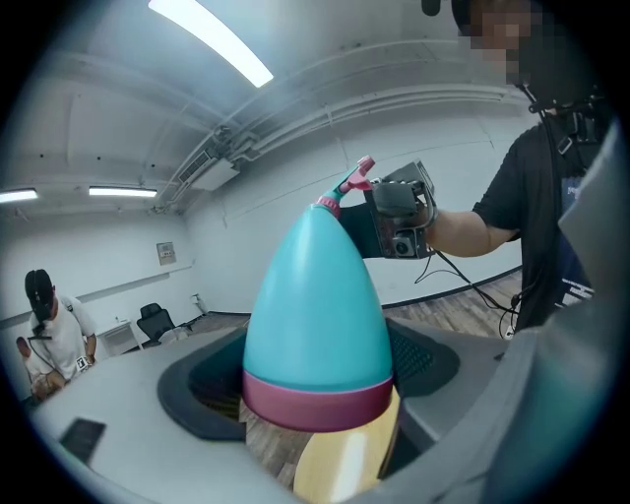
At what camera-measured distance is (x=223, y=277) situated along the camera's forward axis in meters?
3.297

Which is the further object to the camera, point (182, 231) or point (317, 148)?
point (182, 231)

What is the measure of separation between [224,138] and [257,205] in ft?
4.559

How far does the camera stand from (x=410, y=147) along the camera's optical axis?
1762 millimetres

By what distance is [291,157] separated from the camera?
2.382 meters

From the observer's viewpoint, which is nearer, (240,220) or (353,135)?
(353,135)

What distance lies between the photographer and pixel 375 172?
6.564ft

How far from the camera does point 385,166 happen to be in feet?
6.368

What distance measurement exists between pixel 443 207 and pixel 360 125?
1.818 m

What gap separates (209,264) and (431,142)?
5.362 m

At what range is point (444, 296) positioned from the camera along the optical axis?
6.135 ft

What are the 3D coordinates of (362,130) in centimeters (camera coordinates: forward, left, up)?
(195.4, -78.1, 189.7)

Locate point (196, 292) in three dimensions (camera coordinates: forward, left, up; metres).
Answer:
(3.650, 3.519, -1.344)

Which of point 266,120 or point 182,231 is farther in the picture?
point 182,231

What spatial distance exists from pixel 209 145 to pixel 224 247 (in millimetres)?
2171

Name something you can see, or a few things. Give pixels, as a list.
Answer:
- pink base band (316,400)

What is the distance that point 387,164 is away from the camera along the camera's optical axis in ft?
6.318

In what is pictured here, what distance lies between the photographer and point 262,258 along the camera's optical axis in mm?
2822
